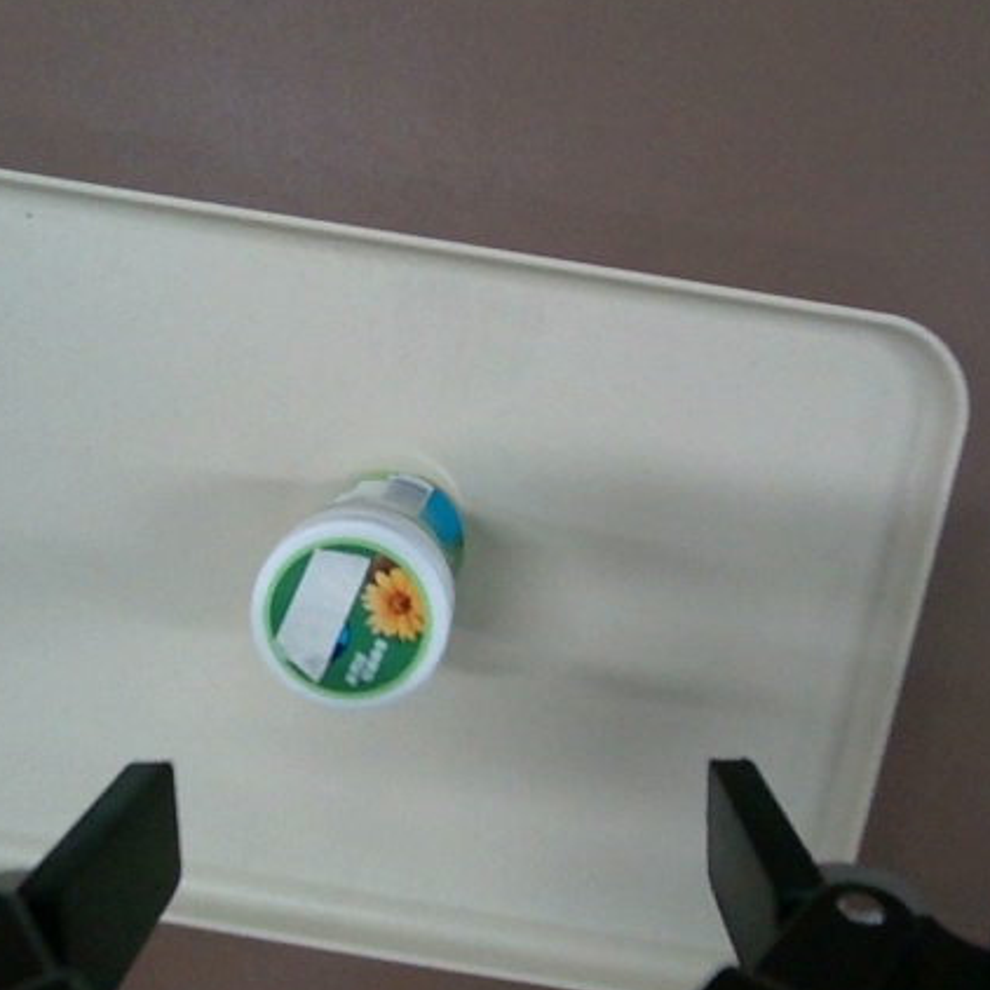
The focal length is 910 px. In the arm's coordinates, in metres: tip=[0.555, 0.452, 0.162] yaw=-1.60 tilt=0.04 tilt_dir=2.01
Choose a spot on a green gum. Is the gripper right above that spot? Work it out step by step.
Green gum: pixel (353, 594)
Going straight down, the gripper lands at: (495, 535)
Offset right in the picture ~ -0.034 m
Offset up in the picture ~ 0.003 m
Picture right, in the arm's axes = (cos(yaw), sin(yaw)) = (cos(-1.60), sin(-1.60)) = (-0.029, -1.000)
Picture up, in the arm's axes = (-sin(yaw), cos(yaw)) = (1.000, -0.029)
Move = offset right * picture right + offset up * picture up = -0.034 * (-0.029, -1.000) + 0.003 * (1.000, -0.029) = (0.004, 0.034) m
Target = tip + move = (0.555, 0.452) + (0.004, 0.034) = (0.559, 0.486) m
Length of the move = sqrt(0.004**2 + 0.034**2) = 0.034 m
Lined up (within 0.02 m)? 0.034 >= 0.02, so no
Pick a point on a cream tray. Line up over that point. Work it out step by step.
Cream tray: pixel (679, 479)
Going straight down, the gripper lands at: (495, 535)
Offset right in the picture ~ 0.065 m
Offset up in the picture ~ 0.019 m
Picture right, in the arm's axes = (cos(yaw), sin(yaw)) = (cos(-1.60), sin(-1.60)) = (-0.029, -1.000)
Picture up, in the arm's axes = (-sin(yaw), cos(yaw)) = (1.000, -0.029)
Move = offset right * picture right + offset up * picture up = 0.065 * (-0.029, -1.000) + 0.019 * (1.000, -0.029) = (0.017, -0.066) m
Target = tip + move = (0.555, 0.452) + (0.017, -0.066) = (0.572, 0.386) m
Length of the move = sqrt(0.017**2 + (-0.066)**2) = 0.068 m
Lined up before the move (within 0.02 m)? 0.068 >= 0.02, so no
